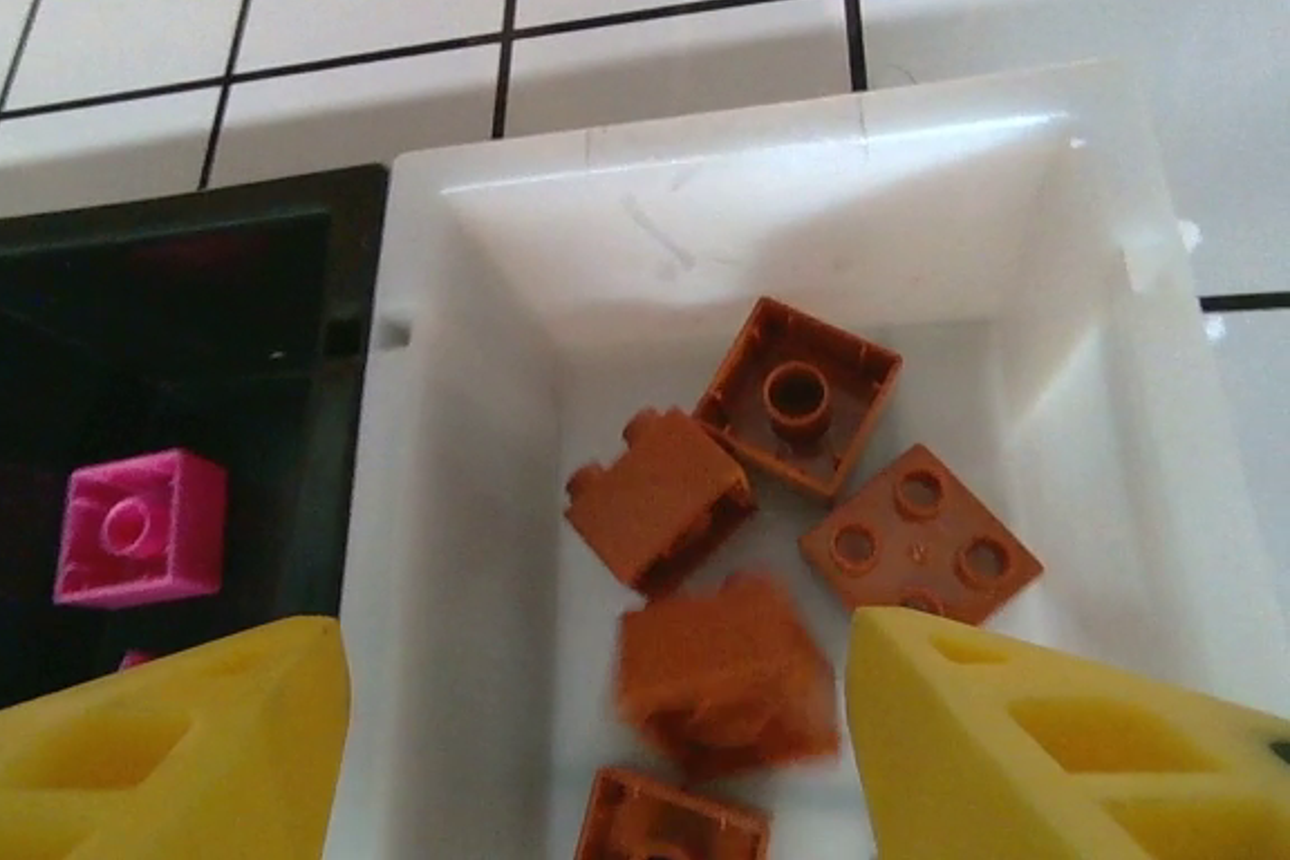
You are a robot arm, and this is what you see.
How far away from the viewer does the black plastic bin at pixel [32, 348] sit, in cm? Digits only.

21.0

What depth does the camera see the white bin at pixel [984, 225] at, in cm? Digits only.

15.3

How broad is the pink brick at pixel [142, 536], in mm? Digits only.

37

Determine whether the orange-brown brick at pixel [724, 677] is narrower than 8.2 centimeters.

Yes

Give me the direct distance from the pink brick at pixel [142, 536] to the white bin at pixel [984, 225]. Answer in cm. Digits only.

19.4

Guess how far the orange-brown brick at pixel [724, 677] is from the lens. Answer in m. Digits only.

0.153

